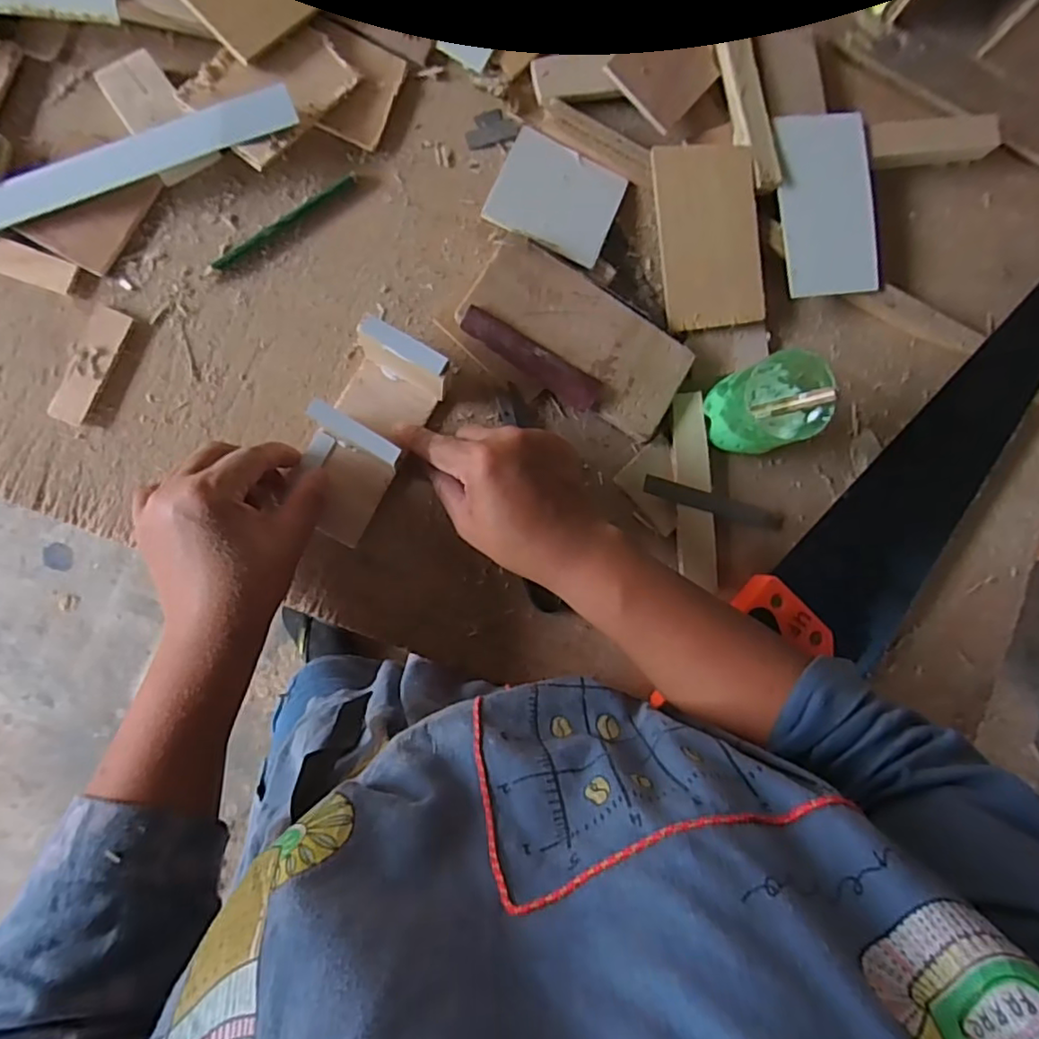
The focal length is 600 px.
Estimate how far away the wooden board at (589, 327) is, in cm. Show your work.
Opposite edges: (472, 285), (669, 406)
Physical span: about 15.3 cm
Span in the image = sqrt((669 - 472)^2 + (406 - 285)^2) = 231 px
Depth = focal length * physical span / span in the image = 600 * 15.3 / 231 = 39.7 cm
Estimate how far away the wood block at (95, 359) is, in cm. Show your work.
Opposite edges: (115, 309), (62, 423)
Physical span: about 7.7 cm
Span in the image = sqrt((115 - 62)^2 + (423 - 309)^2) = 126 px
Depth = focal length * physical span / span in the image = 600 * 7.7 / 126 = 36.7 cm
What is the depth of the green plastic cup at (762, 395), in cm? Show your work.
Opposite edges: (703, 400), (837, 400)
Physical span: about 8.9 cm
Span in the image = 837 - 703 = 134 px
Depth = focal length * physical span / span in the image = 600 * 8.9 / 134 = 39.9 cm
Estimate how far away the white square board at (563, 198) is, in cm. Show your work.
Opposite edges: (500, 170), (612, 224)
Physical span: about 8.4 cm
Span in the image = sqrt((612 - 500)^2 + (224 - 170)^2) = 124 px
Depth = focal length * physical span / span in the image = 600 * 8.4 / 124 = 40.6 cm
